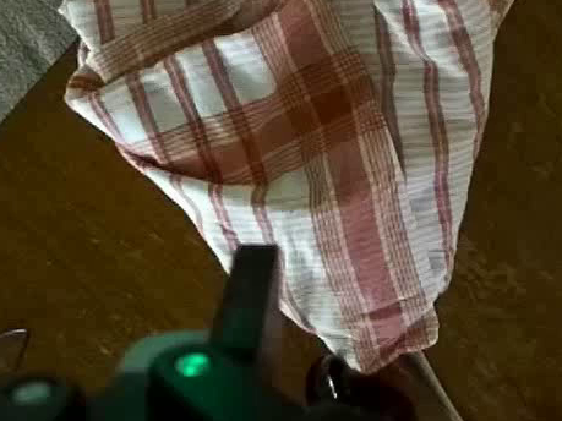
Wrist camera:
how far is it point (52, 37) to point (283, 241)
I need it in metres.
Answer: 0.993 m.
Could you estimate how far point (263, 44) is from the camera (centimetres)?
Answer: 54.4 cm.
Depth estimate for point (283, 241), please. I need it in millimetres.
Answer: 573 mm.
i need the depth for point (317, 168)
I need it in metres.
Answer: 0.560 m.
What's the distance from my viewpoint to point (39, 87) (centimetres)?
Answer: 64.6 cm.
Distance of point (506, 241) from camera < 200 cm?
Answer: Yes.
